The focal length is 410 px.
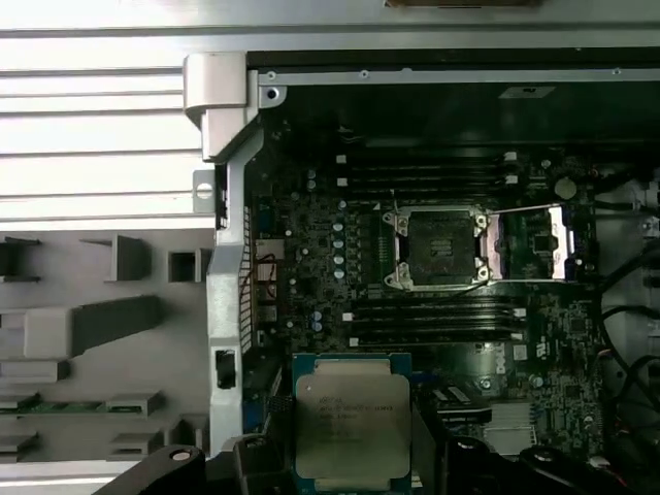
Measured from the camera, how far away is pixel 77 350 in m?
0.240

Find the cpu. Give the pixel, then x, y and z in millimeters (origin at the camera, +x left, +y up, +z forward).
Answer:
[354, 418], at (-10, -61, 150)

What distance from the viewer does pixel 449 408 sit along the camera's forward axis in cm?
29.1

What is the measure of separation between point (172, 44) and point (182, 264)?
216mm

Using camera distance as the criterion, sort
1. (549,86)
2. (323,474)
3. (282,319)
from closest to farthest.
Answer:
1. (323,474)
2. (549,86)
3. (282,319)

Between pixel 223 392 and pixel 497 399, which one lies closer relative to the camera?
pixel 223 392

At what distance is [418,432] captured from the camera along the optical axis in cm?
13.8

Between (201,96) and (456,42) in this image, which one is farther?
(456,42)

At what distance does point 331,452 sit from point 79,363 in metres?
0.317

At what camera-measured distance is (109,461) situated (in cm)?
36.5

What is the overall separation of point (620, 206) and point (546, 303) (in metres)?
0.123

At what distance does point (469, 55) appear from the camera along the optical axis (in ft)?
0.712

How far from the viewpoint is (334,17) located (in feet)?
1.297

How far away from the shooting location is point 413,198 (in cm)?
36.4

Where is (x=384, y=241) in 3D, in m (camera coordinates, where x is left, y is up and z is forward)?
(-0.050, 0.009, 0.362)

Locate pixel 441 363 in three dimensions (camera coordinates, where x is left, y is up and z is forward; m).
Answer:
(-0.100, -0.099, 0.360)

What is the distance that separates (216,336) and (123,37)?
1.112 ft

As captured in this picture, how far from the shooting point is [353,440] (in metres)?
0.150
